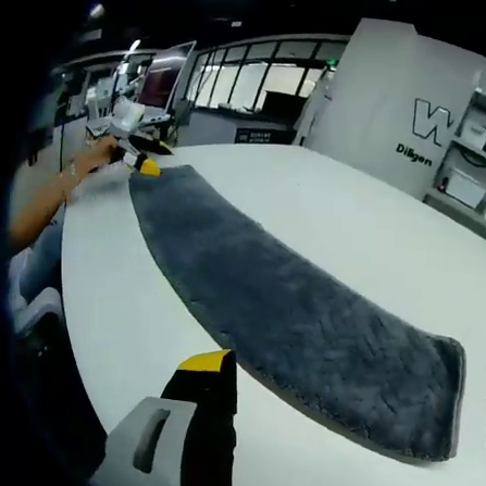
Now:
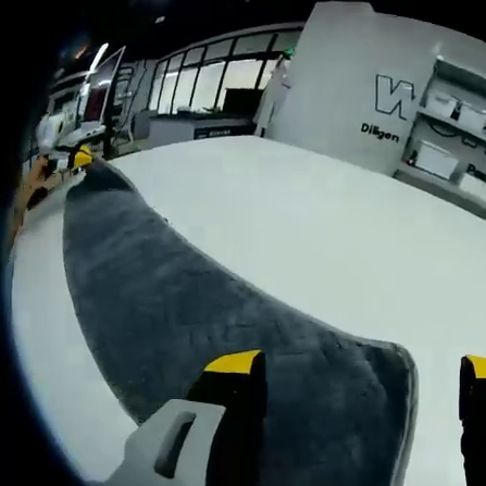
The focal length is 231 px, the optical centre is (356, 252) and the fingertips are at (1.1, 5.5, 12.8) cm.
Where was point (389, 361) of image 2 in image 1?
[448, 348]
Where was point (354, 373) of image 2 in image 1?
[427, 353]
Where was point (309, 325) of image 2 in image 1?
[397, 322]
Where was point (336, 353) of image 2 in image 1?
[416, 341]
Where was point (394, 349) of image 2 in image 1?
[450, 341]
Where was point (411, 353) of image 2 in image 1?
[461, 343]
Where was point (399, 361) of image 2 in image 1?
[454, 348]
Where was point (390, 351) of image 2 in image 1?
[448, 342]
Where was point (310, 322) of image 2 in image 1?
[398, 320]
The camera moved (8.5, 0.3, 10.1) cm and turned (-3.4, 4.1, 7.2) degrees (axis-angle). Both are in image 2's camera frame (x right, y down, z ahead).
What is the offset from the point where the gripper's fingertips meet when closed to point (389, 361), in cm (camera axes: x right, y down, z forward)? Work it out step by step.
In image 1: (448, 348)
Lens distortion: too large to triangulate
Depth by eye ≈ 17.5 cm
Right of the camera ≈ 2.8 cm
Down from the camera ≈ 9.1 cm
From the fingertips = (right, down, depth) - fingertips = (2.8, 9.1, 17.5) - (1.1, 5.5, 12.8) = (1.7, 3.6, 4.7) cm
Would closing now pinch that exact spot? no
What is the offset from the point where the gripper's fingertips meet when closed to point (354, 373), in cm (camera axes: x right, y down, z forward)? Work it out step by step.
In image 1: (427, 353)
Lens distortion: too large to triangulate
Depth by eye ≈ 16.6 cm
Right of the camera ≈ -0.1 cm
Down from the camera ≈ 9.7 cm
From the fingertips = (right, down, depth) - fingertips = (-0.1, 9.7, 16.6) - (1.1, 5.5, 12.8) = (-1.2, 4.2, 3.8) cm
Would closing now pinch that exact spot? no
